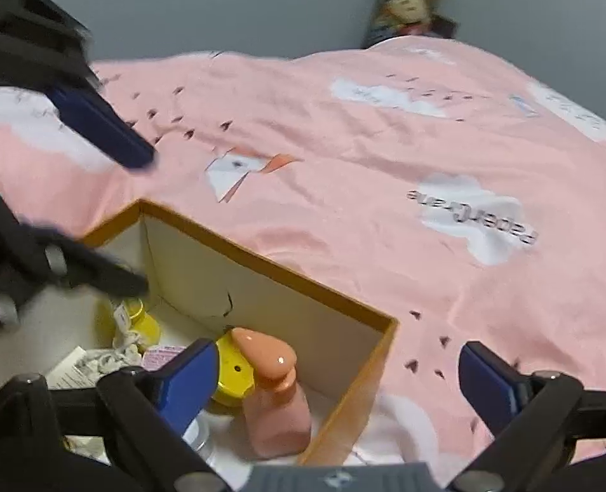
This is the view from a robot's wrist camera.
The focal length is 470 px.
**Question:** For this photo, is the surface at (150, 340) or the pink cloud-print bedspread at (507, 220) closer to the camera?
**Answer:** Of the surface at (150, 340) and the pink cloud-print bedspread at (507, 220), the shallower in depth is the surface at (150, 340).

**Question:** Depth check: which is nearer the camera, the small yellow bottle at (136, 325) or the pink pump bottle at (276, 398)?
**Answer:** Comparing the small yellow bottle at (136, 325) with the pink pump bottle at (276, 398), the nearer to the camera is the pink pump bottle.

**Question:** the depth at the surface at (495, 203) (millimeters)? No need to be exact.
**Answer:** The photo places the surface at (495, 203) at a depth of 546 millimeters.

